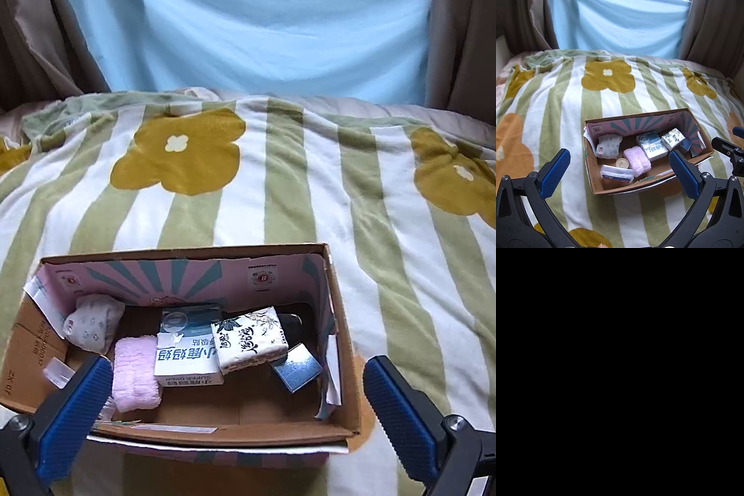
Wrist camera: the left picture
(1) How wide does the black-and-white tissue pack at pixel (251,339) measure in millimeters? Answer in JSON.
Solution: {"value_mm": 61}
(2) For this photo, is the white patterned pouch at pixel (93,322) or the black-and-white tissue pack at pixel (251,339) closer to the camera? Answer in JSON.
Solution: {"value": "black-and-white tissue pack"}
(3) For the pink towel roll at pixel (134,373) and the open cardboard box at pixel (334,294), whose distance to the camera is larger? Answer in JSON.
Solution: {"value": "pink towel roll"}
